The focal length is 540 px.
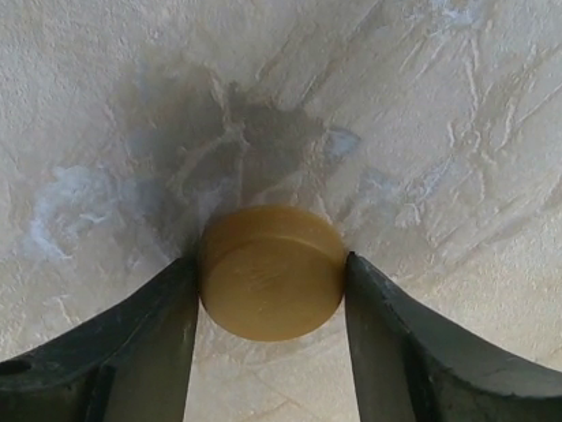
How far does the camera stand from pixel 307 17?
4.50 inches

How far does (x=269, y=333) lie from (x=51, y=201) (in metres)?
0.07

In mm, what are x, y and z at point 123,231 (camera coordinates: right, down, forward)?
(-42, 5, 142)

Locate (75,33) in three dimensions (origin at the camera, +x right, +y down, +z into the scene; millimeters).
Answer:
(-44, -38, 113)

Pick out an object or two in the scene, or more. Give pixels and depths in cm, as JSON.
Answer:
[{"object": "loose cap", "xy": [273, 272], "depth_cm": 13.9}, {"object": "table", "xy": [439, 29], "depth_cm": 11.8}]

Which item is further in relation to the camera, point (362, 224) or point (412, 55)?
point (362, 224)

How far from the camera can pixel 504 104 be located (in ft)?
0.42

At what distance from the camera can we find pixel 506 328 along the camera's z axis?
6.86 inches

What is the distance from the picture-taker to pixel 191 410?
186 mm

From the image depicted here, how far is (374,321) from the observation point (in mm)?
104

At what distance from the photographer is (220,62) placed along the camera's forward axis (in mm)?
119

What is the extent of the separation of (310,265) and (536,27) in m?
0.08

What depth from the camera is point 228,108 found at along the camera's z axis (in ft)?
0.41

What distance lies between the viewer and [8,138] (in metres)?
0.12

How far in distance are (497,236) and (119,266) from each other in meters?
0.11

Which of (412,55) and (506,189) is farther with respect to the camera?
(506,189)

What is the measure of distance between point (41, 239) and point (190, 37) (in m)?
0.07
